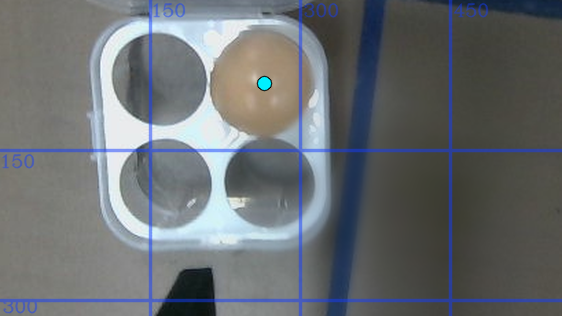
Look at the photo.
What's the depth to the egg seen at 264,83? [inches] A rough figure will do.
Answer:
Around 10 in.
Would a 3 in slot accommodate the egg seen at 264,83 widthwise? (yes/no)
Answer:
Yes.
